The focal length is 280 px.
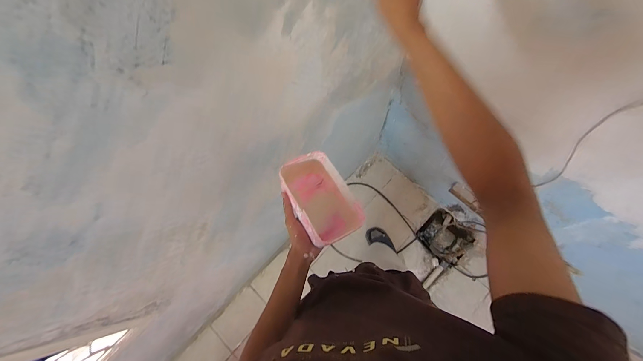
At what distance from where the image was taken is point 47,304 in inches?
18.88

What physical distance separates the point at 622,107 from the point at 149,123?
92.9 cm

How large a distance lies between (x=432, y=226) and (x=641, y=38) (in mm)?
1248

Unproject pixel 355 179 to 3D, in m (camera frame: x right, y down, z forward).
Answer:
(0.211, -0.004, 1.726)

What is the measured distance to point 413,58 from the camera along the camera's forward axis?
348 mm

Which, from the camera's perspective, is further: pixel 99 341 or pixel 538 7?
pixel 99 341

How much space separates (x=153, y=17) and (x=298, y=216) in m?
0.403

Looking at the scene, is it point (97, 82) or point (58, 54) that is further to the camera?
point (97, 82)

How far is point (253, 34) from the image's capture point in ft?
1.360

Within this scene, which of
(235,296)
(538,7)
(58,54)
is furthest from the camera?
(235,296)

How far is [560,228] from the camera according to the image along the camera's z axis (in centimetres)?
102.3

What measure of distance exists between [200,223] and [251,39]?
18.79 inches

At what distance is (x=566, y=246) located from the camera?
1114 mm

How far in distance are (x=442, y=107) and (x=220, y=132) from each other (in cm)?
37.9

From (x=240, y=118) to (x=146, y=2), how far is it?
10.36 inches

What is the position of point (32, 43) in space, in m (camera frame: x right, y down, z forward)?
(-0.250, -0.118, 0.243)

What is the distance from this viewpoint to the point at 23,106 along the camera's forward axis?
269mm

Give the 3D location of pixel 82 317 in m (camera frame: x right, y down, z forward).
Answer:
(-0.501, 0.287, 0.588)

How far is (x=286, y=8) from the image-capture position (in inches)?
16.90

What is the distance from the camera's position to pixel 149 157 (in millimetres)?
433

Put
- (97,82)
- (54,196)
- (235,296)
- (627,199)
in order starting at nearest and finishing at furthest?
1. (97,82)
2. (54,196)
3. (627,199)
4. (235,296)

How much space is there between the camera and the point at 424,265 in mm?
1586

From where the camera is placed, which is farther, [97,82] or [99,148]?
[99,148]
